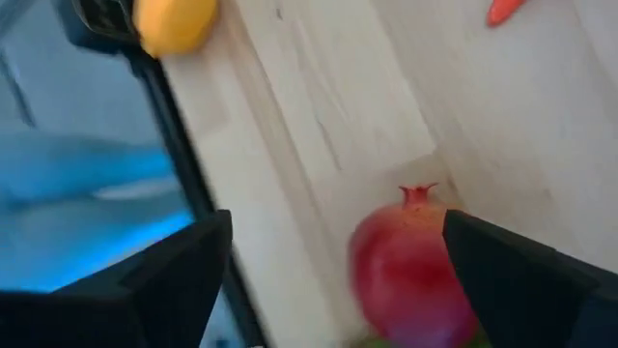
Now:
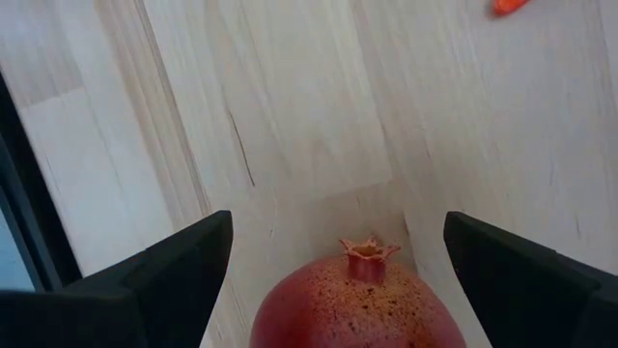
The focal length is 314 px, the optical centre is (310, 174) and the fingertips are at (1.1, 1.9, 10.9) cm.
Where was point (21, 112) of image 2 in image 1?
[198, 145]
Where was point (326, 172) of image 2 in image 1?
[389, 151]
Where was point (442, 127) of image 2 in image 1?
[467, 110]
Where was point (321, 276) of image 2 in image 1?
[388, 208]
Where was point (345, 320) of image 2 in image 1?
[401, 221]
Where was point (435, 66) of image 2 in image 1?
[454, 69]
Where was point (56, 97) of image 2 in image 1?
[216, 133]
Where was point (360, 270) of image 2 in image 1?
[411, 197]
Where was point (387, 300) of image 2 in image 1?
[429, 209]
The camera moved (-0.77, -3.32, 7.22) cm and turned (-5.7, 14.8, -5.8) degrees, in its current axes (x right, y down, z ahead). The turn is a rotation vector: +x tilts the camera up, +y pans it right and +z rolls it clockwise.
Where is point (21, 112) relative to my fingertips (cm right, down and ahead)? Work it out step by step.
Same point in image 1: (198, 145)
Lens distortion: small
Corrected for the turn = (198, 145) rotated by (5.7, -14.8, 5.8) degrees = (98, 89)
Shift in x = 98 − 21 = 77 px
Pixels from centre = 98 − 310 = -212 px
Depth = (focal length × move right − pixels from centre × move ahead) / shift = (314 × (-0.77) − (-212) × 7.22) / 77 = (-241.78 − (-1530.64)) / 77 = 1288.86 / 77 = 16.7 cm
Right of the camera ≈ -15.6 cm
Down from the camera ≈ -3.4 cm
From the fingertips = (right, down, depth) − fingertips = (-15.6, -3.4, 16.7) − (1.1, 1.9, 10.9) = (-16.7, -5.3, 5.8) cm
Between the fingers? no
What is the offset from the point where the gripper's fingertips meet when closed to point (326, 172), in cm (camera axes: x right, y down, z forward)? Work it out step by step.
Same point in image 1: (389, 151)
Lens distortion: small
Corrected for the turn = (389, 151) rotated by (5.7, -14.8, 5.8) degrees = (310, 124)
Shift in y = 124 − 172 = -48 px
Pixels from centre = 124 − 174 = -50 px
Depth = (focal length × move down − pixels from centre × move ahead) / shift = (314 × (-3.32) − (-50) × 7.22) / (-48) = (-1042.48 − (-361)) / (-48) = -681.48 / (-48) = 14.2 cm
Right of the camera = (x − centre x) × depth / focal length = (326 − 310) × 14.2 / 314 = 0.7 cm
Down from the camera = (y − centre y) × depth / focal length = (172 − 174) × 14.2 / 314 = -0.1 cm
From the fingertips = (right, down, depth) − fingertips = (0.7, -0.1, 14.2) − (1.1, 1.9, 10.9) = (-0.4, -2.0, 3.3) cm
Between the fingers? no
